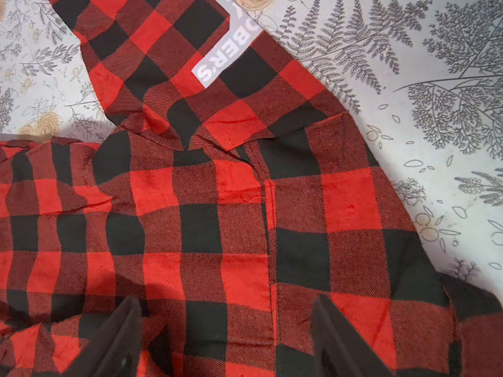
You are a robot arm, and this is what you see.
### remaining gripper advance to the cloth seen at (232, 209), in cm?
Approx. 13.4cm

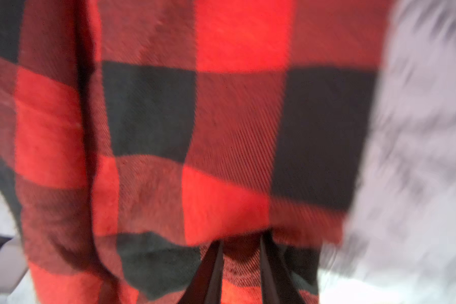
### remaining gripper advance to the cloth seen at (183, 120), in cm?
Approx. 1.9cm

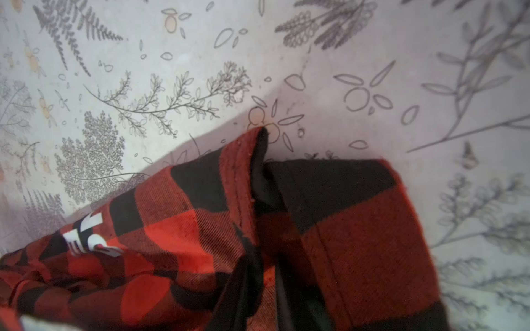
### remaining gripper advance to the cloth seen at (150, 266), in cm?
Approx. 3.2cm

